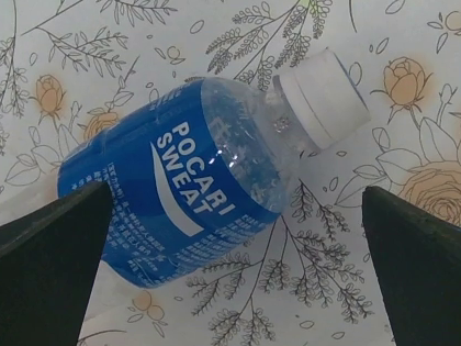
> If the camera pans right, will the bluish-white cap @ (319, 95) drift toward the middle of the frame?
Yes
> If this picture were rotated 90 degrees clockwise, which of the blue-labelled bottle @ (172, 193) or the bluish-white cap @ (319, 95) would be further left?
The blue-labelled bottle
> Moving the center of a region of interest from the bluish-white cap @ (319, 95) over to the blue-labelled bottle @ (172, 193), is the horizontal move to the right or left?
Left
